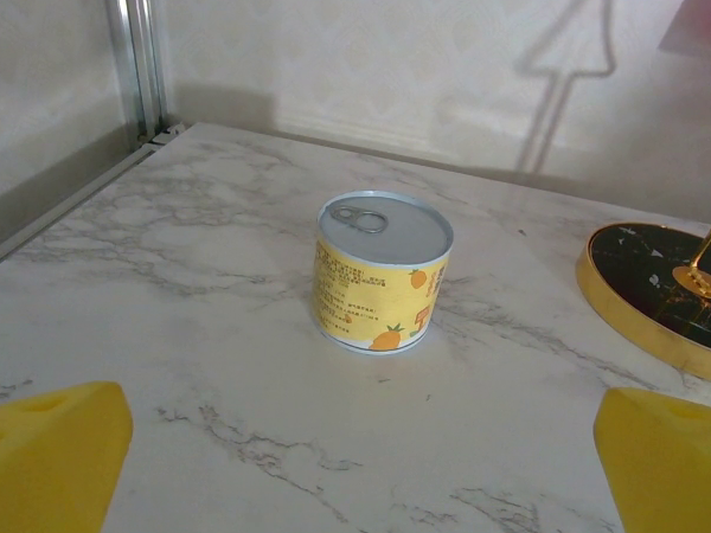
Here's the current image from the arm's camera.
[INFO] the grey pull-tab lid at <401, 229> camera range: 10 inches
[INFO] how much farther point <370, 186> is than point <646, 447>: 13 inches
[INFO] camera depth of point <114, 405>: 4 inches
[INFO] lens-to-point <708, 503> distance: 3 inches
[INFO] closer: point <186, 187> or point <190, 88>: Point <186, 187>
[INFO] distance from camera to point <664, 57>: 15 inches
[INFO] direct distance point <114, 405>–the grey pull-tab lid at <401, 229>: 7 inches
